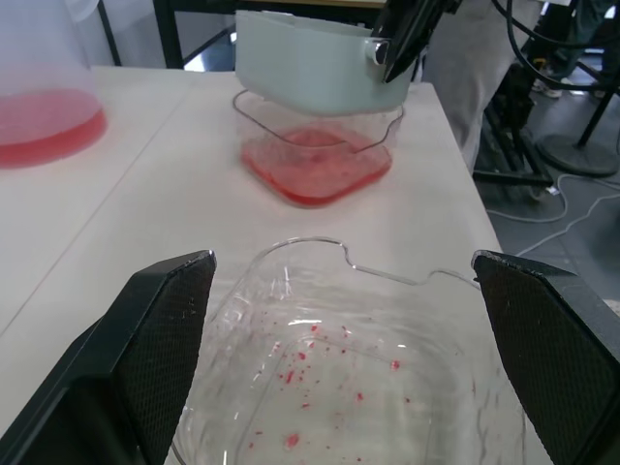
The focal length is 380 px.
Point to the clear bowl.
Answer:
[300,241]

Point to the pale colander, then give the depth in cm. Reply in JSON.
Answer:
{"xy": [311, 64], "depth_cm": 29.6}

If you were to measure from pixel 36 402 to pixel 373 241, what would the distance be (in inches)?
11.80

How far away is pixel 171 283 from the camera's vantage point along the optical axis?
74mm

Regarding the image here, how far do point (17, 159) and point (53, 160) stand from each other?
0.03 metres

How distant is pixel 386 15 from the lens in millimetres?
305

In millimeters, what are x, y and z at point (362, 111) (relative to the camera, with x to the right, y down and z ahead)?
(44, -110, 335)

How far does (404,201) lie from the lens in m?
0.39

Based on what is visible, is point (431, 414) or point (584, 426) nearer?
point (584, 426)

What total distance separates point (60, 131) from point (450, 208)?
1.420 ft

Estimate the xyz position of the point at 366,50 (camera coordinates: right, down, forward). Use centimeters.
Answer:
(4.2, -14.5, 29.5)

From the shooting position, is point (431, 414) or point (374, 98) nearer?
point (431, 414)

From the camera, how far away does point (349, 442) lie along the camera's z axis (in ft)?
0.71

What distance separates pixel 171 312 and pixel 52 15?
1.551 ft

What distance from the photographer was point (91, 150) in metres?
0.45

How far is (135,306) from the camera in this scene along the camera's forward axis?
0.07 meters

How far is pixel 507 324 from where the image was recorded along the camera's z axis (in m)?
0.09

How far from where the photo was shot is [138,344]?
0.199 ft

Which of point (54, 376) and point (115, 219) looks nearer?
point (54, 376)
